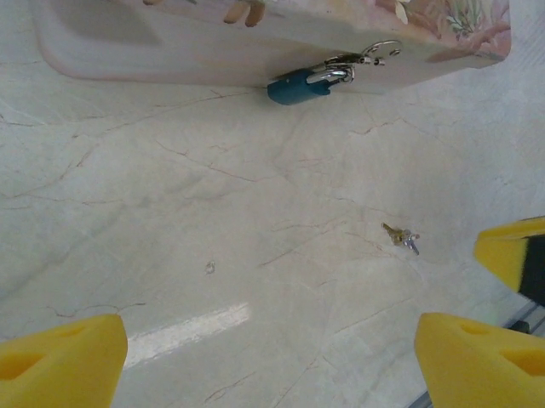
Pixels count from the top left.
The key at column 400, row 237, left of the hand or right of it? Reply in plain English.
Going by the photo, right.
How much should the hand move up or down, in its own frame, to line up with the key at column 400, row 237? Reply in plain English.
Go 3.0in down.
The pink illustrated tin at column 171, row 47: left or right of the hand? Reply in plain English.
From what I can see, left.
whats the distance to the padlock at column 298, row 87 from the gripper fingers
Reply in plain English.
The fingertips are 5.0in from the padlock at column 298, row 87.
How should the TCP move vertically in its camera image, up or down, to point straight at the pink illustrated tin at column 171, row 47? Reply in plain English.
Move up in the image.
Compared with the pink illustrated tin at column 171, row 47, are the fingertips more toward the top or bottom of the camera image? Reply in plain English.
The fingertips are closer to the bottom edge than the pink illustrated tin at column 171, row 47.
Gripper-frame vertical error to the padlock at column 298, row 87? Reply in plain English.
You'd move 2.0in up.
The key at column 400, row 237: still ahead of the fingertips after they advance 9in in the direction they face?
No
